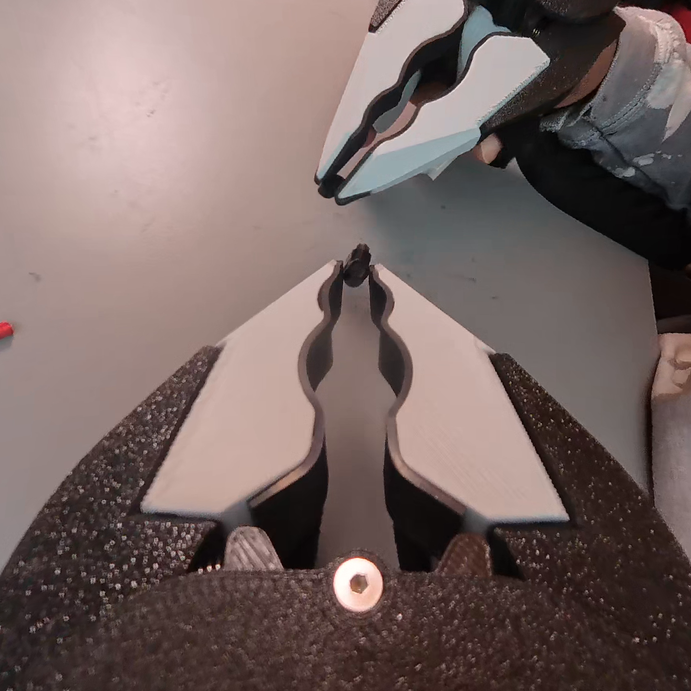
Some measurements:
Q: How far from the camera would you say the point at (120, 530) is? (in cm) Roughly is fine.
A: It's about 6 centimetres away.
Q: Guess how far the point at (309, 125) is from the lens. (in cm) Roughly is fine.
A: Approximately 24 centimetres.
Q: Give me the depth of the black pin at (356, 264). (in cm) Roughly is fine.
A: Looks like 15 centimetres.
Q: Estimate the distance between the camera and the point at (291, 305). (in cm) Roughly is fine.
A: The point at (291, 305) sits about 11 centimetres away.
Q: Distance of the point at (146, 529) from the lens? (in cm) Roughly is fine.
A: It's roughly 6 centimetres from the lens.
